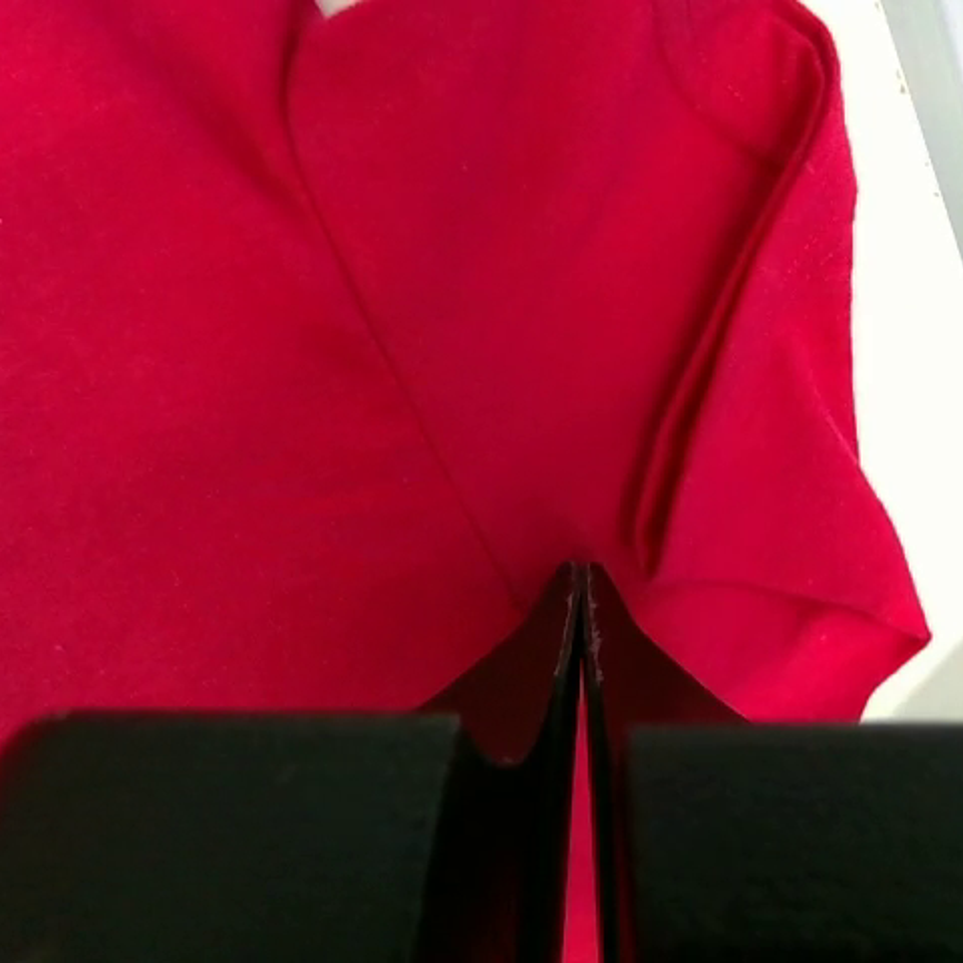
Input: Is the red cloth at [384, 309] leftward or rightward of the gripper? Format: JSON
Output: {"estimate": "left"}
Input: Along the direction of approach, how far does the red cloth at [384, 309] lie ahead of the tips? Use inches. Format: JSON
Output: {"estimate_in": 0.6}
